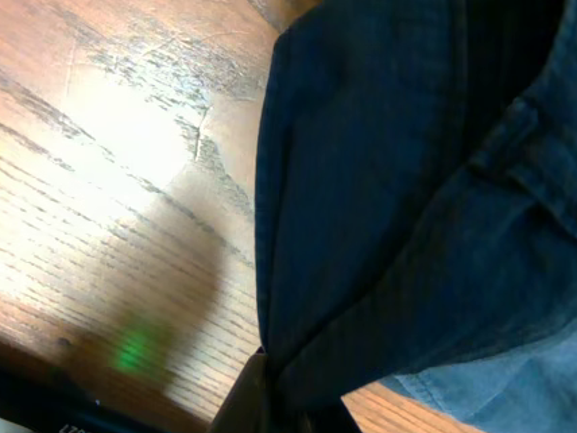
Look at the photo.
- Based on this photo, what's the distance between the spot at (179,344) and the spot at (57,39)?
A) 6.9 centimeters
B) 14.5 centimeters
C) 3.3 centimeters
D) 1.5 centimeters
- B
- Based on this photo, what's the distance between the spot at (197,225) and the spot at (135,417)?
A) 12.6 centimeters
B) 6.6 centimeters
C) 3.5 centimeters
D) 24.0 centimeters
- A
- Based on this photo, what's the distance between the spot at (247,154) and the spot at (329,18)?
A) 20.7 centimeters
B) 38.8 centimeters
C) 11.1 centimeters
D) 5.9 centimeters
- D
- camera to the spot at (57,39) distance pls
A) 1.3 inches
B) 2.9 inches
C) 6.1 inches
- C
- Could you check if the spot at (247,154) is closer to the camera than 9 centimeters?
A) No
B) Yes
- A
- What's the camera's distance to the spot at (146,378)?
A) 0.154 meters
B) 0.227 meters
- B
